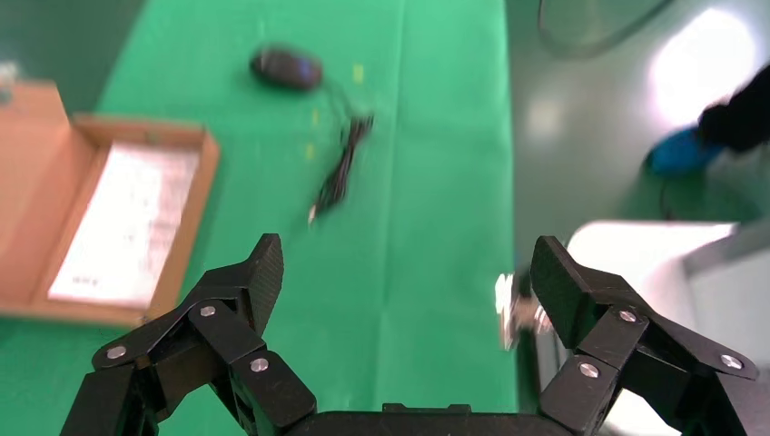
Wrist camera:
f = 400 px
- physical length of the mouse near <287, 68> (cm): 9.8
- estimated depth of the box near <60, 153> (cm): 47.0
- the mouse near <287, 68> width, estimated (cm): 5.2
